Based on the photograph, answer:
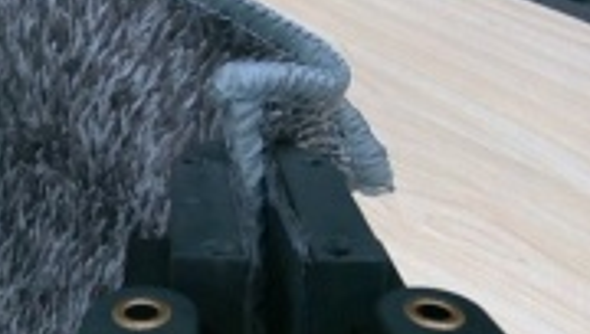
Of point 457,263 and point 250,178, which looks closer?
point 250,178

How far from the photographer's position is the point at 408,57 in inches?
13.69

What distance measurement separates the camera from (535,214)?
0.29 metres

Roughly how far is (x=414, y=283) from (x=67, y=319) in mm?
168

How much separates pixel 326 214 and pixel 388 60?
273 mm

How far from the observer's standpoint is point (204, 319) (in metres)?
0.07

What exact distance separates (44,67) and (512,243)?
20.7 centimetres

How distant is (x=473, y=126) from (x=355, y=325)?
0.849 ft

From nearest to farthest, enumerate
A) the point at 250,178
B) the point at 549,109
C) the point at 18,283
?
1. the point at 250,178
2. the point at 18,283
3. the point at 549,109

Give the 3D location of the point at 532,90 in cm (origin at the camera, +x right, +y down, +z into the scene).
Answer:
(10.6, -3.5, 34.4)

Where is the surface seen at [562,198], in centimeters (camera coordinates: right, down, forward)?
(10.3, 1.2, 30.0)

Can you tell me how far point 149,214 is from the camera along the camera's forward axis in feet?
0.33

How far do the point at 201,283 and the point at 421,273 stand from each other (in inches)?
7.89

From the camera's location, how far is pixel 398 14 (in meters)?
0.37

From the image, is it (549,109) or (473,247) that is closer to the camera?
(473,247)

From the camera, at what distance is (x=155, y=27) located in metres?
0.10

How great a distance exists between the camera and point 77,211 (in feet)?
0.36

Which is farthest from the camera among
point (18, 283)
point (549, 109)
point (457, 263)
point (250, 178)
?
point (549, 109)

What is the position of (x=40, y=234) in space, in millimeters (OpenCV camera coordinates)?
(-43, 11, 116)

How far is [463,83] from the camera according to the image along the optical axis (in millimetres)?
341

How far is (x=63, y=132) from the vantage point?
0.11 meters

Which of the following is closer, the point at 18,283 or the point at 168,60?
the point at 168,60

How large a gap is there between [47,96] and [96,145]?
0.078ft
